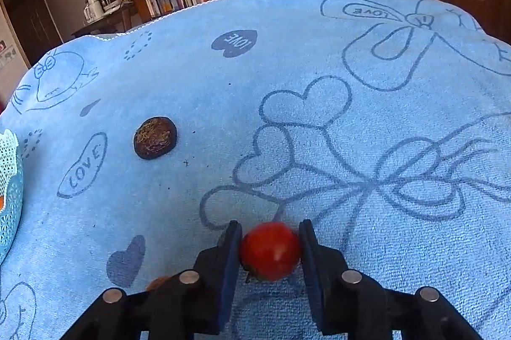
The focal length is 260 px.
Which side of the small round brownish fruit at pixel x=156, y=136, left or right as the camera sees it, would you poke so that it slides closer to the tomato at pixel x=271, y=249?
left
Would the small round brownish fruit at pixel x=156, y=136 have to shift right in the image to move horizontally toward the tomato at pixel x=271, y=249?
yes
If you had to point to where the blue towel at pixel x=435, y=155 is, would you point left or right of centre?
right
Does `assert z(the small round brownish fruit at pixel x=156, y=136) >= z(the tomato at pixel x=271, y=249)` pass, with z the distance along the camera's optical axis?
yes
